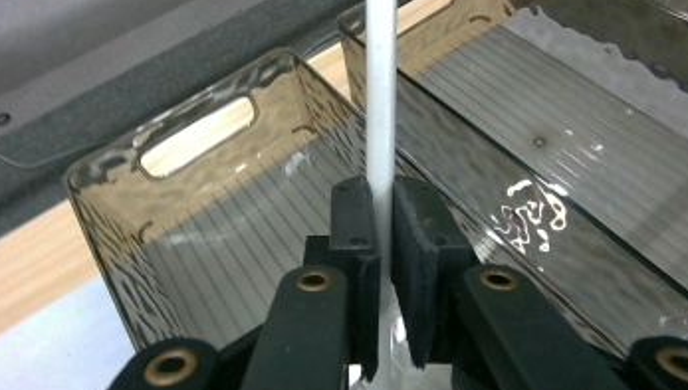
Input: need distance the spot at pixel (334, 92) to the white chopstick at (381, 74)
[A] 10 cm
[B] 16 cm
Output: B
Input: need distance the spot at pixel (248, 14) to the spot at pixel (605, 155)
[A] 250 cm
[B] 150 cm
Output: B
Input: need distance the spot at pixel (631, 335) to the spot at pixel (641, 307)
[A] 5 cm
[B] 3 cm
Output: B
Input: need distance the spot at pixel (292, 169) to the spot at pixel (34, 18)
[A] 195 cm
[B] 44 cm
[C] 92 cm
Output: A
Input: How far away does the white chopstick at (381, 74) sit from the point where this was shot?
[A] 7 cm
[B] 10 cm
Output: B
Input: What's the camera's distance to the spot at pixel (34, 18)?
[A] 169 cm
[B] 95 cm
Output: A
